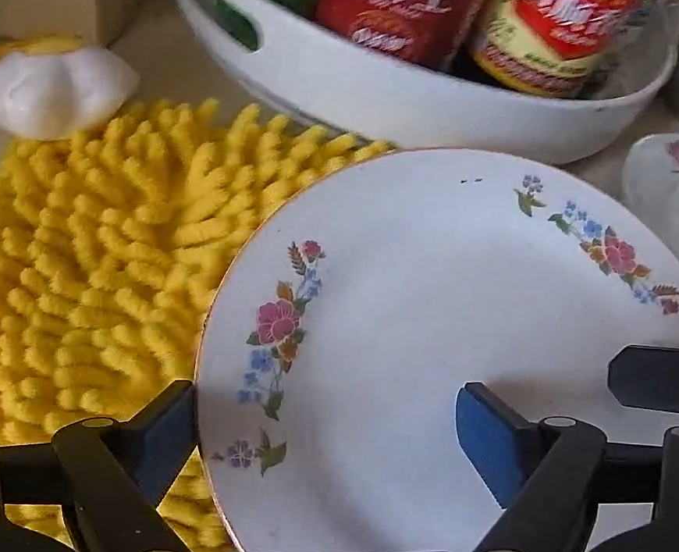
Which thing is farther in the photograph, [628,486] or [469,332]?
[469,332]

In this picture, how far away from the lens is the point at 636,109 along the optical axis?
26.1 cm

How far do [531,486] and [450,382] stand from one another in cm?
7.7

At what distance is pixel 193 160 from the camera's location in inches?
8.82

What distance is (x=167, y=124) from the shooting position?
0.750 ft

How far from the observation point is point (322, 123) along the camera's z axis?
0.257 meters

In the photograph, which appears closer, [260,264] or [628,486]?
[628,486]

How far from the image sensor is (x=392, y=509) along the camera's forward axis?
145mm

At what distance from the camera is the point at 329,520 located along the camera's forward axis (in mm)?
138

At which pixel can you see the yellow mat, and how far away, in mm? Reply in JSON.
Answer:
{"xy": [87, 277], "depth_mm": 196}

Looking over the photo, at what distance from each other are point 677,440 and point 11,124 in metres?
0.240

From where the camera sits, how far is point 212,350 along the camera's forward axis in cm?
14.6

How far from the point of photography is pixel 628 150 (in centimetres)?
31.5

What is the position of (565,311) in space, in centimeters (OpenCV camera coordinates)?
(7.1, 1.1, 17.3)

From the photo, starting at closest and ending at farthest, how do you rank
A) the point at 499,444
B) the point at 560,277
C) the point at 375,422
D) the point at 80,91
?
1. the point at 499,444
2. the point at 375,422
3. the point at 560,277
4. the point at 80,91

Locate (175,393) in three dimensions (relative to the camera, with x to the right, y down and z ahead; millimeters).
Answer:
(-38, 28, 131)

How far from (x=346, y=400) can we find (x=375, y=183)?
0.062 metres

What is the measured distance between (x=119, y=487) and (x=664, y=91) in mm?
396
